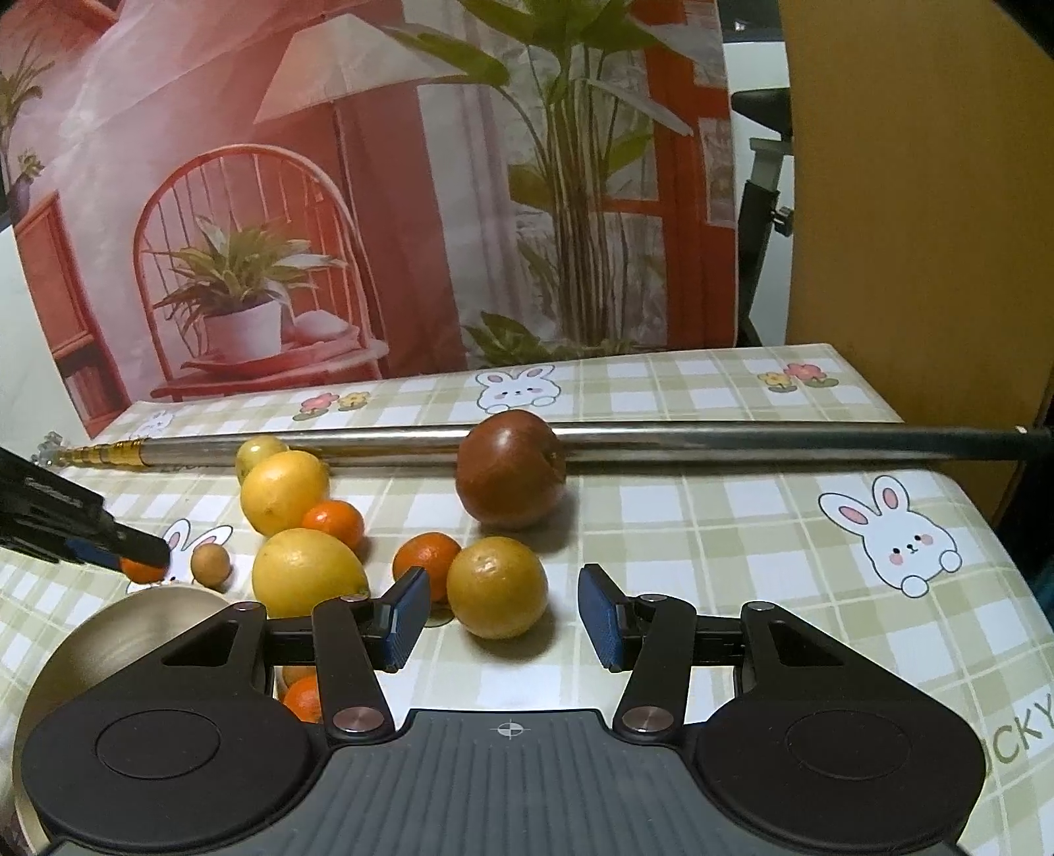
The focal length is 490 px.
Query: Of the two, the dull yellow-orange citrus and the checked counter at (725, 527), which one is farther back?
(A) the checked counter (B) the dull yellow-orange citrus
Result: A
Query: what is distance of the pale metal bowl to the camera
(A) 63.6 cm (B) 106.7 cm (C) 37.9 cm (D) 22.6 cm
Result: D
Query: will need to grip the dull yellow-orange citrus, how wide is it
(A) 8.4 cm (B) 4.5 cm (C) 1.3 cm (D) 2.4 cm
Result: B
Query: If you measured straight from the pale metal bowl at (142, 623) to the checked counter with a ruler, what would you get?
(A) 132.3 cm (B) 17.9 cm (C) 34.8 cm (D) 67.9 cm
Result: C
